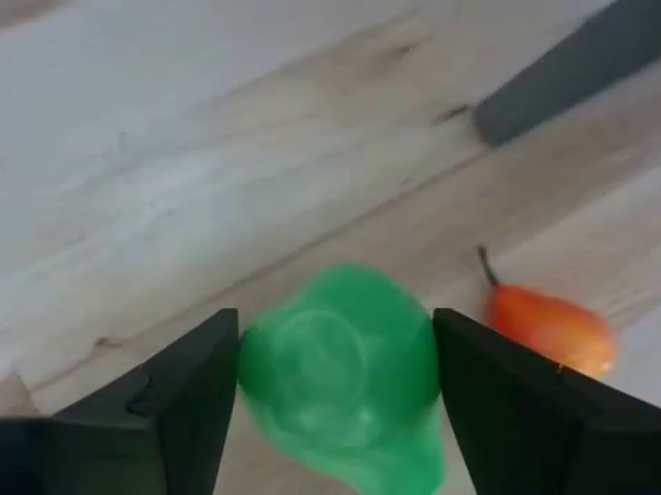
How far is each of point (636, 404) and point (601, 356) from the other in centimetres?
7.1

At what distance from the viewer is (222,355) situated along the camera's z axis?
0.084m

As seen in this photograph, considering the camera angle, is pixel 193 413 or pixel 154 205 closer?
pixel 193 413

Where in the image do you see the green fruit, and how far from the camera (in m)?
[340,360], 0.087 m

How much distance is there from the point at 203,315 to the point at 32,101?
0.080 meters

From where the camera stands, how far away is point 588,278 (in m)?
0.158

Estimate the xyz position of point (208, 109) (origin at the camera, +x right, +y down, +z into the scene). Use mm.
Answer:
(-37, -42, 135)

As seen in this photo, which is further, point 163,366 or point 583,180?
point 583,180

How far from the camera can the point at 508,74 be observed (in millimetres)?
158

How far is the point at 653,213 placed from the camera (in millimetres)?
166

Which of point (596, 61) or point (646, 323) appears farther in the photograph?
point (646, 323)

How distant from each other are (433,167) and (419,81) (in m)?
0.029

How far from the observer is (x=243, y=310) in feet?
0.433

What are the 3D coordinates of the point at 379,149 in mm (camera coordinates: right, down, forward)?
(15, -32, 145)

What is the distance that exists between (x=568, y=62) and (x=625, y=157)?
0.248 ft

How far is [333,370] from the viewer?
8.7 centimetres

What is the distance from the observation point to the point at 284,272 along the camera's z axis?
0.136 metres

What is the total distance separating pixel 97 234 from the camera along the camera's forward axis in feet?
0.409
